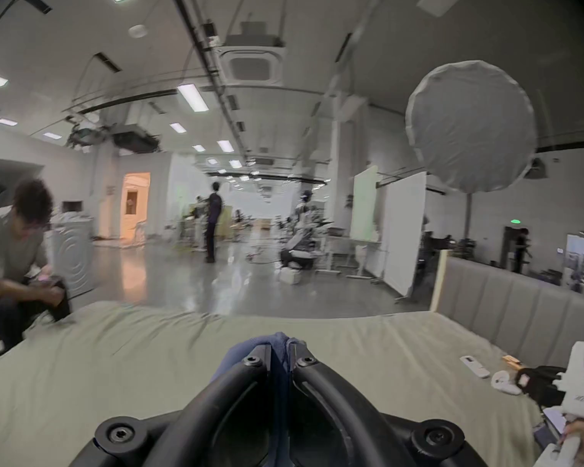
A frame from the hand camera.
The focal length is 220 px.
- Can you measure the point at (324, 157) to the point at (353, 118), in centimetres?
- They're about 170 centimetres apart.
- Estimate how far the point at (354, 374) lies from the point at (311, 422) in the physical scene. Answer in centimetres.
- 64 centimetres or so.
- What's the distance to the point at (408, 263) from the camera position, in centimetres?
- 277 centimetres from the camera.
- Give the depth of the point at (353, 118) relative to the camera. Answer in centimetres.
- Looks like 589 centimetres.
